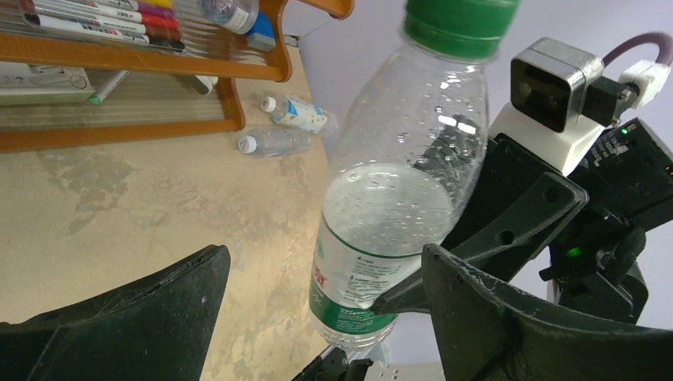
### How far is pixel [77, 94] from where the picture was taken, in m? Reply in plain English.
From the viewpoint of this photo, pixel [77, 94] is 0.401 meters away.

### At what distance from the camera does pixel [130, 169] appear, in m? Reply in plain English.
From the viewpoint of this photo, pixel [130, 169] is 0.483 meters away.

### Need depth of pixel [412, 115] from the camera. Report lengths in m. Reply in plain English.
Pixel [412, 115] lies at roughly 0.128 meters from the camera.

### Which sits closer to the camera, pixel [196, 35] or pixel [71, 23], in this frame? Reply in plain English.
From the camera's viewpoint, the closer of pixel [196, 35] and pixel [71, 23] is pixel [71, 23].

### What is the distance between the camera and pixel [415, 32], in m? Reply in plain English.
The depth of pixel [415, 32] is 0.116 meters.

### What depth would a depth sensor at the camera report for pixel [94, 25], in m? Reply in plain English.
Pixel [94, 25] appears at a camera distance of 0.320 meters.

